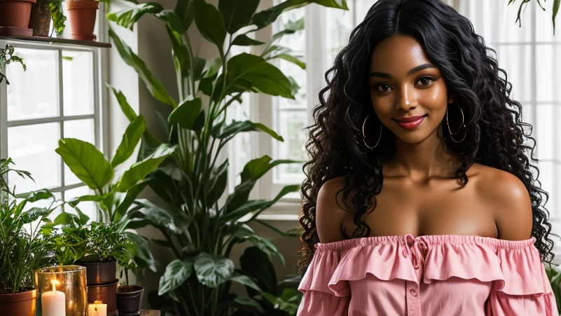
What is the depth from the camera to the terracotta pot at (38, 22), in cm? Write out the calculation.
Edge pixels: (42, 4), (38, 36)
True span across the view ≈ 10.1 cm
Span in pixels = sqrt((42 - 38)^2 + (36 - 4)^2) = 32 px
Focal length ≈ 790 px
Depth = focal length * true span / span in pixels = 790 * 10.1 / 32 = 249.3 cm
